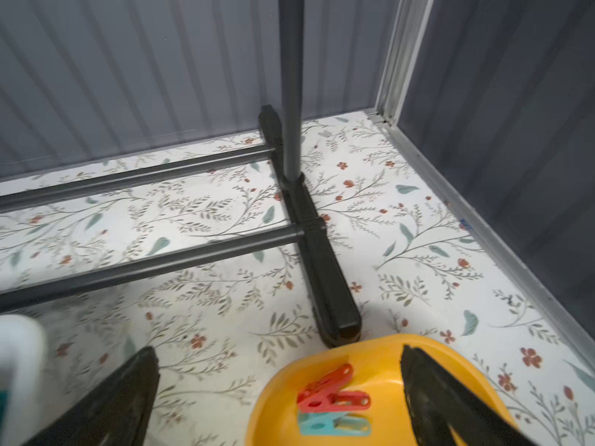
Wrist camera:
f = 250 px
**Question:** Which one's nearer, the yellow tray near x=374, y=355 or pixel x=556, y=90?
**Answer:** yellow tray near x=374, y=355

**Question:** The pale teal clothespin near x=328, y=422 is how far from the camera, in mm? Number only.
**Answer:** 204

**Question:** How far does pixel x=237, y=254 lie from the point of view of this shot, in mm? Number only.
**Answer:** 283

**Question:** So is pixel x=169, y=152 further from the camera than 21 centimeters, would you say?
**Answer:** yes

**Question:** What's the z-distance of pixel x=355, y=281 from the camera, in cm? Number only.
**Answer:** 28.9

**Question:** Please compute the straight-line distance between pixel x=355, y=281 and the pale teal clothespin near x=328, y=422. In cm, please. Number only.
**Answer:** 12.8

